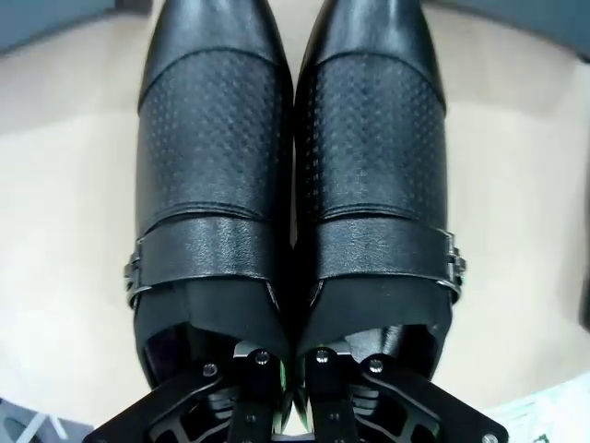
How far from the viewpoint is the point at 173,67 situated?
0.440 feet

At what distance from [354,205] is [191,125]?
7.4 cm

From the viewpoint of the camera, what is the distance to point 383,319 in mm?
110

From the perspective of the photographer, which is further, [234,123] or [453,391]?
[453,391]

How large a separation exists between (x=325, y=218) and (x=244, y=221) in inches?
1.25

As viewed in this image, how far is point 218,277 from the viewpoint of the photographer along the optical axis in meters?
0.116

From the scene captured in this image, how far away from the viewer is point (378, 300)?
0.114m

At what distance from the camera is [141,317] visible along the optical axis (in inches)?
4.67

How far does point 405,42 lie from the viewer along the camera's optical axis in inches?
5.43

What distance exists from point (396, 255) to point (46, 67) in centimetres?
31.7

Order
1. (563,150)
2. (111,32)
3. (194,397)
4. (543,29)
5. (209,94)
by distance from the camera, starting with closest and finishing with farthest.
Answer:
1. (194,397)
2. (209,94)
3. (543,29)
4. (111,32)
5. (563,150)

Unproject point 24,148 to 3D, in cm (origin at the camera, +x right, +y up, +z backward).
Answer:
(-24.8, 7.2, -22.9)

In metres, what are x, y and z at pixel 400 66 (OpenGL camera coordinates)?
(0.049, 0.073, -0.136)

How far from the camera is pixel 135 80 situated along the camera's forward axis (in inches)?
8.89

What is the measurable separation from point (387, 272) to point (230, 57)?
0.367ft

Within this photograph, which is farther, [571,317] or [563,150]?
[571,317]

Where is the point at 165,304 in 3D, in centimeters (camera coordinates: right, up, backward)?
(-4.7, -2.8, -11.5)

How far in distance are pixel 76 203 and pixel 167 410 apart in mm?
231

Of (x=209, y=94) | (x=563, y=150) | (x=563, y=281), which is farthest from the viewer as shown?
(x=563, y=281)

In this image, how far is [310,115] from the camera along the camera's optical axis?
146mm

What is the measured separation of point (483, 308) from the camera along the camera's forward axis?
28.0 cm

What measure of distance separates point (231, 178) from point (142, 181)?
4.4cm

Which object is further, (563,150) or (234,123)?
(563,150)
